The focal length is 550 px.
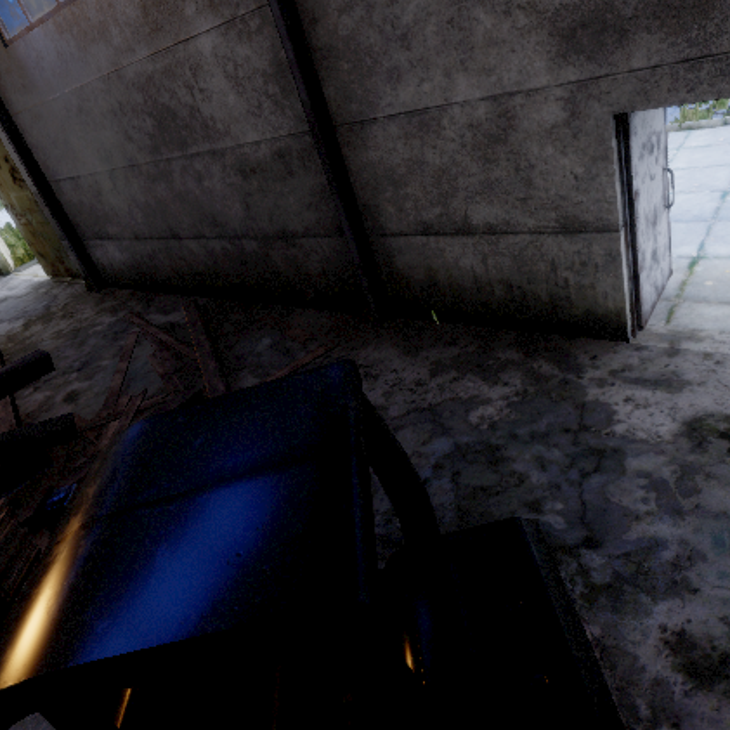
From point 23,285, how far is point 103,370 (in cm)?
854

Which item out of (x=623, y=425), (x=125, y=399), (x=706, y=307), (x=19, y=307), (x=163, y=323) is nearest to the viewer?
(x=623, y=425)

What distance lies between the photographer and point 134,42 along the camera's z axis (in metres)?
6.99

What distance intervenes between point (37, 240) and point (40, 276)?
161cm

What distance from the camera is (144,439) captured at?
6.79ft

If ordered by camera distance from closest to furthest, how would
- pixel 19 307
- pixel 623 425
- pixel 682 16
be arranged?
pixel 682 16
pixel 623 425
pixel 19 307

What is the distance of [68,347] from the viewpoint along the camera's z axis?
9850 millimetres

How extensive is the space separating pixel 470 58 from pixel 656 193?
2272 mm

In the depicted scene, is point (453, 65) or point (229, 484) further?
point (453, 65)

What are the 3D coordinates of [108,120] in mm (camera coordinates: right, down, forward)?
(-4088, -3901, 8401)

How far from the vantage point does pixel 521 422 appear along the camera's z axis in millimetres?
5029

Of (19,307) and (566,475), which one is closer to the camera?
(566,475)

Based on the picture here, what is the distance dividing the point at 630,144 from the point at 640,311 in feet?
5.37

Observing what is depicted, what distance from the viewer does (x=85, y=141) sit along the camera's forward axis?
30.1ft

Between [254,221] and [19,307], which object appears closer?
[254,221]

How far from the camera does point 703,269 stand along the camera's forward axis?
6.32 metres

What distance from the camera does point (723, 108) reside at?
412 inches

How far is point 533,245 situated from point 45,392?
294 inches

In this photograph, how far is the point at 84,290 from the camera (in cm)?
1266

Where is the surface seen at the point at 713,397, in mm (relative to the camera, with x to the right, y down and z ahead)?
(2817, 246, 4627)

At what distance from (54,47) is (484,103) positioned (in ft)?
23.7

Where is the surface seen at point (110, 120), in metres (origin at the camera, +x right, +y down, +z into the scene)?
(-4.05, -3.89, 8.37)

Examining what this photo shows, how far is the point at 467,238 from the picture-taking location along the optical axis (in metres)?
5.83
